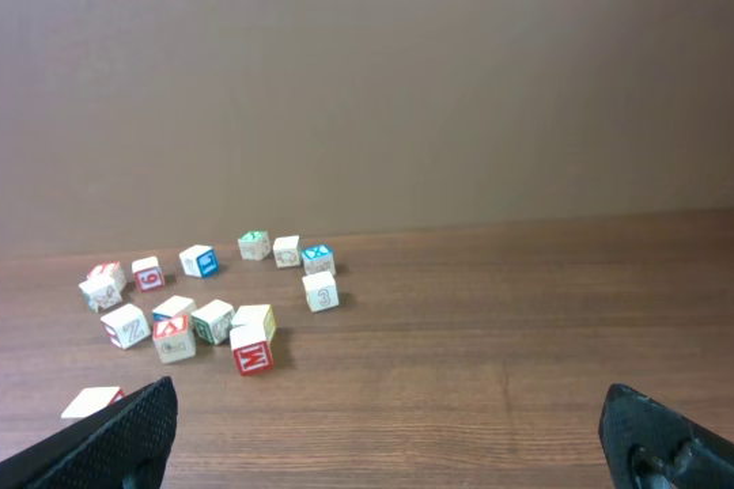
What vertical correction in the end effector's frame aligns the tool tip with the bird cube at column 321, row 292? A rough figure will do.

down 17 cm

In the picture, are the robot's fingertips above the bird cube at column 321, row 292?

no

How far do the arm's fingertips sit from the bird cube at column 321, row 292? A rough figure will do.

37 cm

